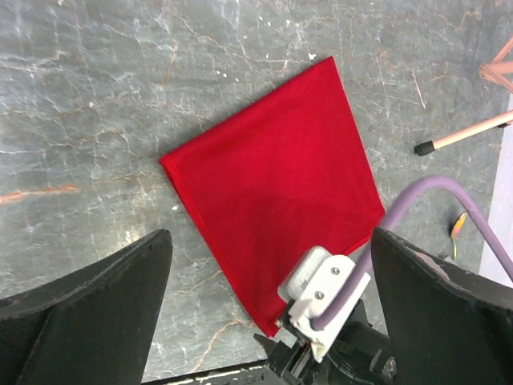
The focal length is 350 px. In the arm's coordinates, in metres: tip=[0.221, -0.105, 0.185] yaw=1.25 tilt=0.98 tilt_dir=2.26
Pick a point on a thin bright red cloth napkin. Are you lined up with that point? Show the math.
Thin bright red cloth napkin: pixel (272, 180)
Spot straight below the gripper: (137, 198)
Error right in the image ≈ 0.139 m
Error up in the image ≈ 0.009 m
Image right, in the arm's axes = (cos(yaw), sin(yaw)) = (cos(1.25), sin(1.25)) = (0.315, 0.949)
Image up, in the arm's axes = (-sin(yaw), cos(yaw)) = (-0.949, 0.315)
Move = error right × image right + error up × image up = 0.139 × (0.315, 0.949) + 0.009 × (-0.949, 0.315) = (0.035, 0.135) m
Target = tip + move = (0.221, -0.105) + (0.035, 0.135) = (0.256, 0.030) m
Length of the move = √(0.035² + 0.135²) = 0.139 m
Lined up (within 0.02 m)? 0.139 ≥ 0.02, so no
